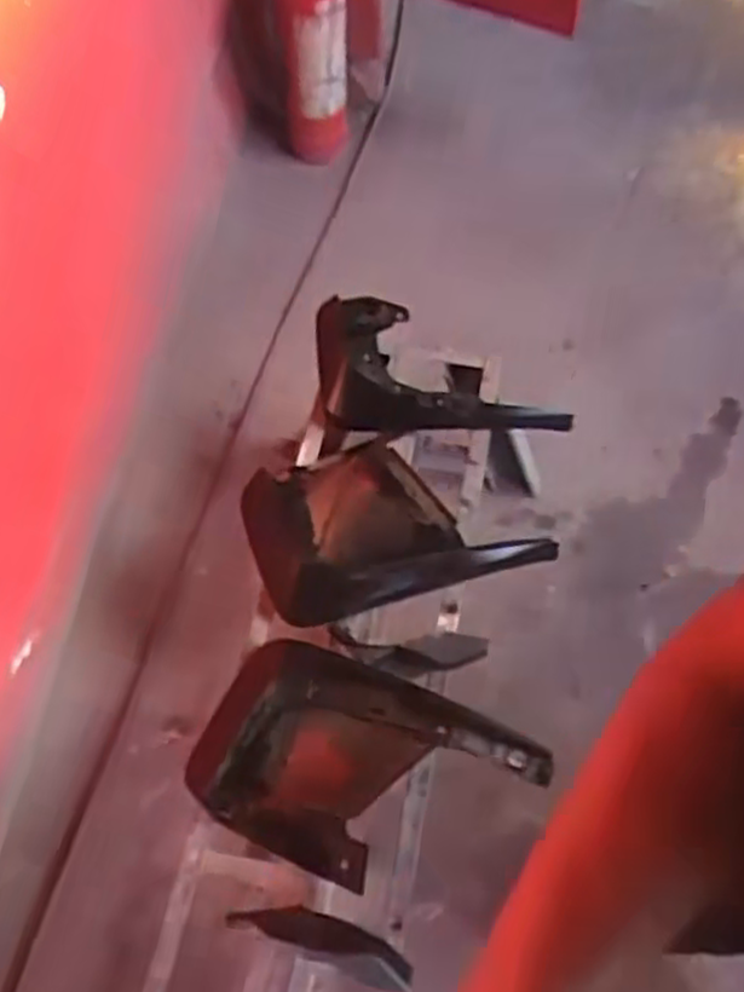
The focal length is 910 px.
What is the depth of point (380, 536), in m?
1.128
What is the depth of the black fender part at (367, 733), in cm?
105.0
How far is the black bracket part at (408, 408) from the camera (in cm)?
132.5
